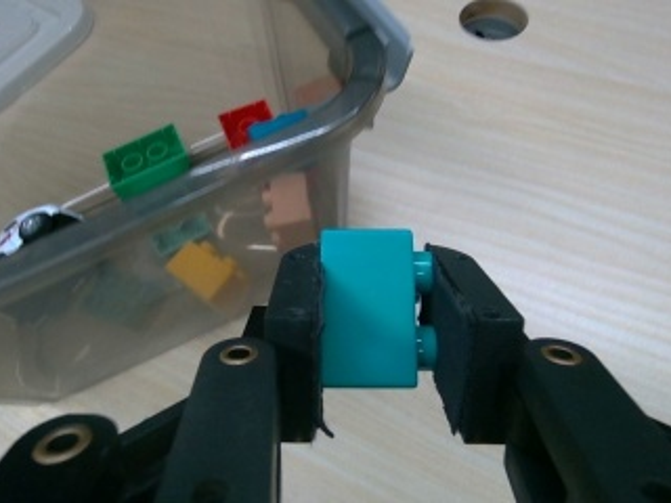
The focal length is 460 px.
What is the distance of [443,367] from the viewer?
86 mm

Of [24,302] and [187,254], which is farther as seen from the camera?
[187,254]

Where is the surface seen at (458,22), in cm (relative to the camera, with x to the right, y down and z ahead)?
(9.2, -17.2, 34.0)

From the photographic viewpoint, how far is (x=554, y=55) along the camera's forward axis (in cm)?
31.4

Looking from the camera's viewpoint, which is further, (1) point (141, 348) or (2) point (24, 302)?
(1) point (141, 348)

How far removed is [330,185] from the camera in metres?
0.18

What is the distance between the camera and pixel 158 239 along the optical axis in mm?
154

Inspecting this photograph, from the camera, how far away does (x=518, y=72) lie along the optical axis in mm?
310

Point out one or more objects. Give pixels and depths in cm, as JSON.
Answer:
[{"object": "small toy car", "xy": [26, 227], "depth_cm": 23.3}, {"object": "teal brick", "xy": [370, 307], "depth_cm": 9.2}]

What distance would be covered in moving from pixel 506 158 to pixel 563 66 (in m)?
0.09

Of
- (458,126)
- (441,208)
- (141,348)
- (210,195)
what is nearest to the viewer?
(210,195)

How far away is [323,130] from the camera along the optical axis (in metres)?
0.14

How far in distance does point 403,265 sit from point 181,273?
0.374 ft

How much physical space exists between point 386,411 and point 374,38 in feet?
0.54

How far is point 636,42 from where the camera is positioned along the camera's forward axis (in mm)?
312

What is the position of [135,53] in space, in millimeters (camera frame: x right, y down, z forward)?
(-160, -158, 361)

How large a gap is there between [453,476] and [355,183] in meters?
0.17

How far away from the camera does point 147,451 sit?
0.212 ft
